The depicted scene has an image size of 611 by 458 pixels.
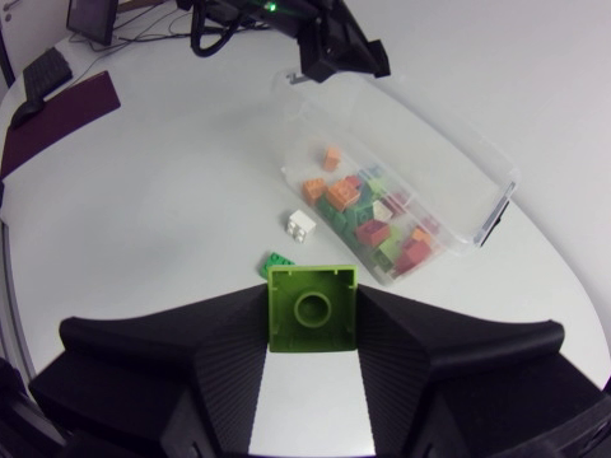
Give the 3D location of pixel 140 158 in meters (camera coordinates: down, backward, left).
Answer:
(-0.118, -0.432, 0.286)

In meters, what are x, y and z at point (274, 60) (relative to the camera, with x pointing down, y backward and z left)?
(-0.438, -0.662, 0.085)

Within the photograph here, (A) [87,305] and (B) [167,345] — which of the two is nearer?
(B) [167,345]

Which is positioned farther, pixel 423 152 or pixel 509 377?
pixel 423 152

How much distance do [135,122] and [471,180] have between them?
59.7 cm

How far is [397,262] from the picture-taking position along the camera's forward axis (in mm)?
316

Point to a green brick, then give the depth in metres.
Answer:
[312,307], 0.099 metres

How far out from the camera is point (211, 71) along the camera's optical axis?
0.600m

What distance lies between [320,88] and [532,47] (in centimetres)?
41.9

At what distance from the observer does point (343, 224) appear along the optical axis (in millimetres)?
370

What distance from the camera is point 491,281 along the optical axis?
15.72 inches

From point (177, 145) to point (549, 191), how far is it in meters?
0.737

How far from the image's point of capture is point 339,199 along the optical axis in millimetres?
341

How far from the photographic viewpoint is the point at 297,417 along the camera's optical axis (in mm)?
273

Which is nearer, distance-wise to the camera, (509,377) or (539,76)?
(509,377)

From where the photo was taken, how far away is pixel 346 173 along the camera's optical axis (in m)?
0.299

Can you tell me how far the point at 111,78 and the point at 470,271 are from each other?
918 millimetres

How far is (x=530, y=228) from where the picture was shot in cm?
48.0
